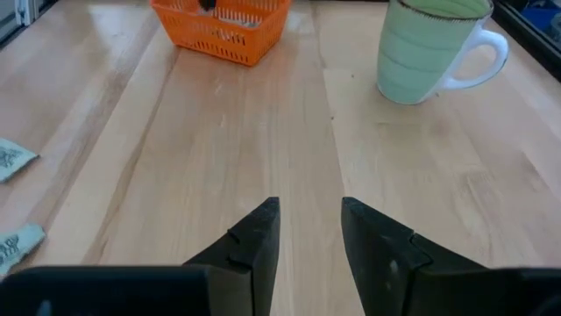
**Question:** Pushed sideways the long way to the frame's border, which border does the pale green cup hit, right or left?
**Answer:** Left.

**Question:** Does hugging the right side of the frame give less or more clearance from the pale green cup than hugging the left side?
**Answer:** Less.

